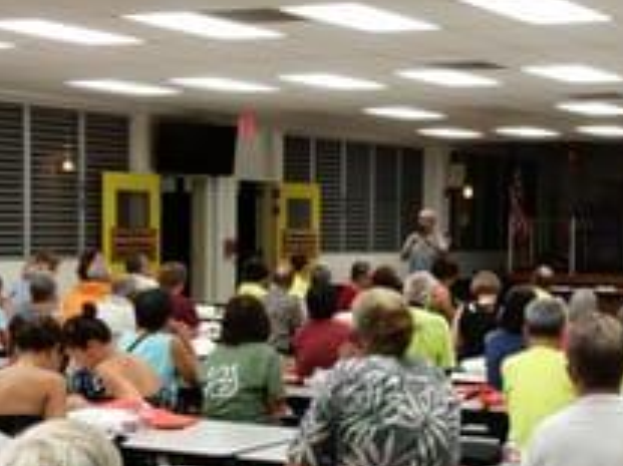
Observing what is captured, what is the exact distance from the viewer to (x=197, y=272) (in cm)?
1599

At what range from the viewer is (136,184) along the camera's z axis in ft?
49.1

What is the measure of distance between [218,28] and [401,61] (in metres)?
1.82

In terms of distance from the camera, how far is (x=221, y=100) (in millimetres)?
13911

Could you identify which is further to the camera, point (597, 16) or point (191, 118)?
point (191, 118)

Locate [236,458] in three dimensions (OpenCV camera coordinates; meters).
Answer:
(-0.26, 0.78, 4.83)

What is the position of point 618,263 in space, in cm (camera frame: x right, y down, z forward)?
(478, 46, 2130)

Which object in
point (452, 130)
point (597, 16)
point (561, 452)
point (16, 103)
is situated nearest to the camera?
point (561, 452)

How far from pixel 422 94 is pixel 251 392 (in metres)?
7.33

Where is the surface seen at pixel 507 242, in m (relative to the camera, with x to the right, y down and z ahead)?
(3.10, 0.14, 21.86)

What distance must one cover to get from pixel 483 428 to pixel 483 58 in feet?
13.0

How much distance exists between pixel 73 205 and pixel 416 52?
225 inches

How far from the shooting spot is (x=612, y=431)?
3.54 meters

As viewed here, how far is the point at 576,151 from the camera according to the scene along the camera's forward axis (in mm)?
20923

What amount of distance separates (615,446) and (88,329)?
3034mm

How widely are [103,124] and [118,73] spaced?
3.13 m

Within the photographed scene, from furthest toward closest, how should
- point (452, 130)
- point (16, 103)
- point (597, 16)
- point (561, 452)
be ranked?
point (452, 130) → point (16, 103) → point (597, 16) → point (561, 452)

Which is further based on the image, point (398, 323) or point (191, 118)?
point (191, 118)

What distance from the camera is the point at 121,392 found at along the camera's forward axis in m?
5.88

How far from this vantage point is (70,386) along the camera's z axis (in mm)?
6150

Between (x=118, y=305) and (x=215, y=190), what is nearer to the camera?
(x=118, y=305)

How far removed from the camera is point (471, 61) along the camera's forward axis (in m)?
10.1

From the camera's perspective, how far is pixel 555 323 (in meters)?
5.76
